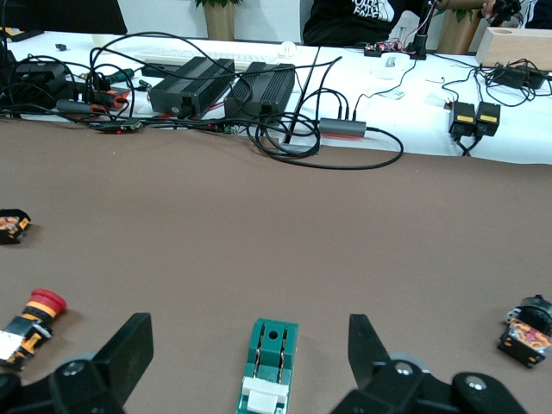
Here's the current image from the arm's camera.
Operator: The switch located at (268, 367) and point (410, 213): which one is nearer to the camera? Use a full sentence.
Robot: Weighing the switch located at (268, 367) against point (410, 213) for camera distance, the nearer is the switch located at (268, 367).
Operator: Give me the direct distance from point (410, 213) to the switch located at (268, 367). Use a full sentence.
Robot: The Euclidean distance from point (410, 213) to the switch located at (268, 367) measures 32.4 cm.
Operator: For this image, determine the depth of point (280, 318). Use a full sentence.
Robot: The camera sees point (280, 318) at a depth of 37.6 cm.
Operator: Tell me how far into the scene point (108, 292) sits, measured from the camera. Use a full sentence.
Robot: The camera's distance to point (108, 292) comes out to 40.0 cm.
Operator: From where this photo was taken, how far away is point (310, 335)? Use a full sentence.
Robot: The image puts point (310, 335) at a depth of 36.0 cm.
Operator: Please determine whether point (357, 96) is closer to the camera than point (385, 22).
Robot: Yes
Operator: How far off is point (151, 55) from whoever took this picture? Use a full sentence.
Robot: From where the picture was taken, point (151, 55) is about 104.1 cm away.
